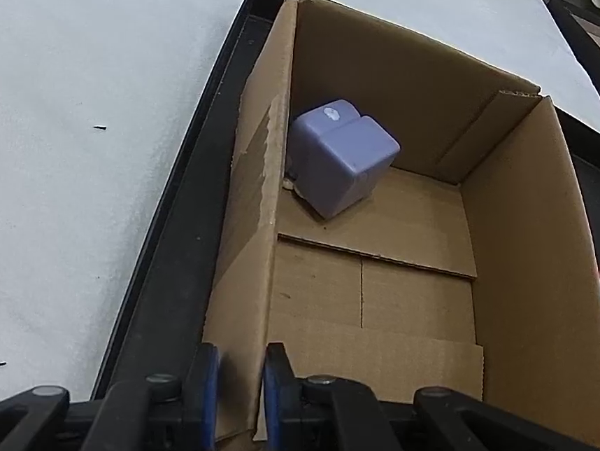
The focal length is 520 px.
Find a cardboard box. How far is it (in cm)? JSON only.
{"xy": [521, 267], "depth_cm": 21.9}
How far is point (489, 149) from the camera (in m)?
0.259
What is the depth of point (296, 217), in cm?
24.2
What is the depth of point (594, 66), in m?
0.512
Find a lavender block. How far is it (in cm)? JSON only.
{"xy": [343, 159], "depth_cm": 22.6}
